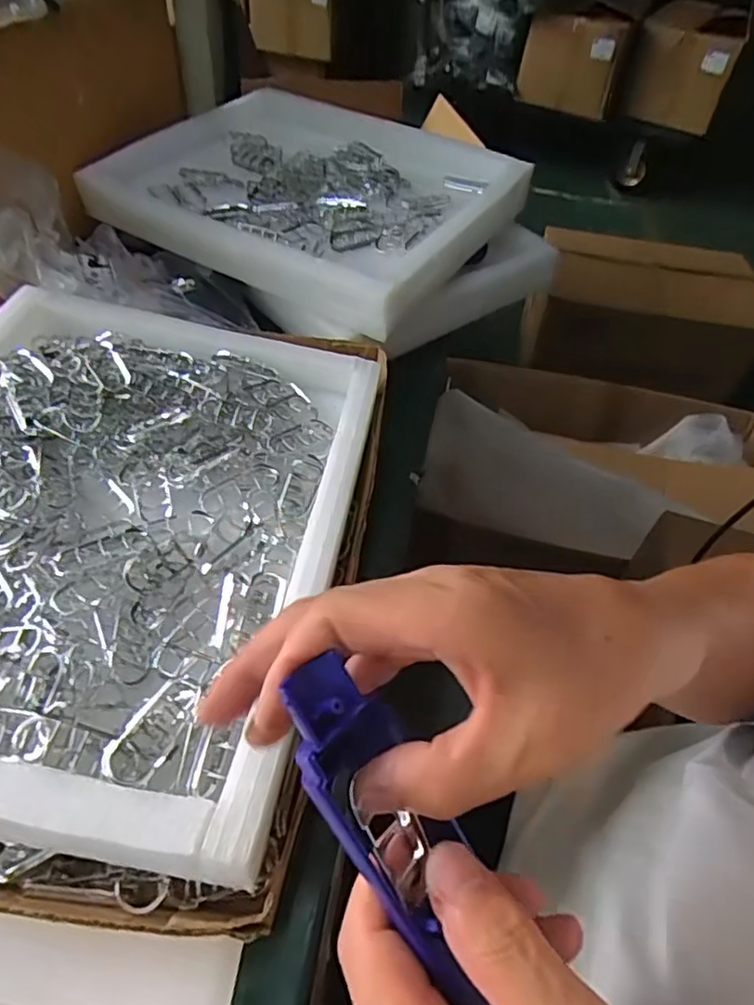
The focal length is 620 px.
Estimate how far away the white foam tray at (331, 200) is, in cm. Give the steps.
Edges: (78, 170), (457, 271)
Real span ~ 39.7 cm
Span in pixels = sqrt((457 - 78)**2 + (271 - 170)**2) = 392 px
Distance = focal length * real span / span in pixels = 620 * 39.7 / 392 = 62.8 cm
